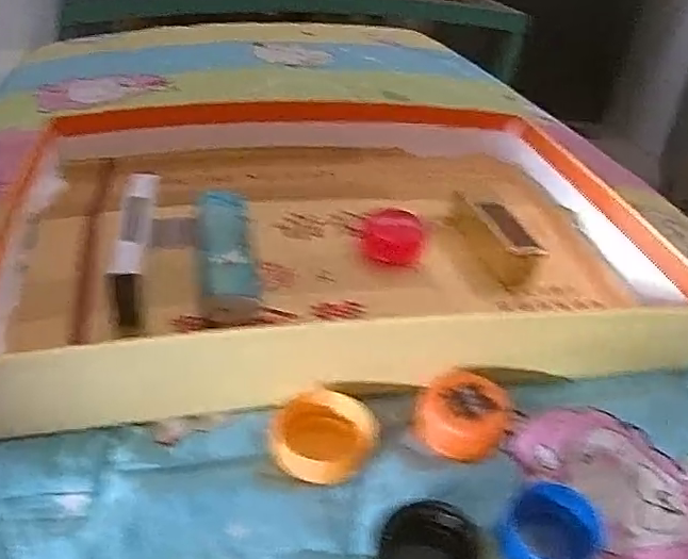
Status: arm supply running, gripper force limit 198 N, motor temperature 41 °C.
Q1. Out of the surface at 182,125 and the surface at 197,425, which one is the farther away?
A1. The surface at 182,125 is deeper.

Q2. how about the surface at 254,66, is it farther than 100 centimeters from the camera
(Y/N)
A2. N

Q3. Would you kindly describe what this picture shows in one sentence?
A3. A shallow box with a few small items, including a red round cap and a teal block, sits on a colourful patterned tablecloth, with several coloured caps in front of it.

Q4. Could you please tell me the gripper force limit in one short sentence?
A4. The gripper force limit is 198 N.

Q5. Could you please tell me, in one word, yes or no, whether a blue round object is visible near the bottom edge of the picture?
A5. Yes

Q6. Depth to the surface at 226,186, please.
A6. It's 35 centimeters away.

Q7. From this vantage point, how far off is the red cap @ 393,236?
A7. Close to 29 centimeters.

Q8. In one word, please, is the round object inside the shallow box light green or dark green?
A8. Red

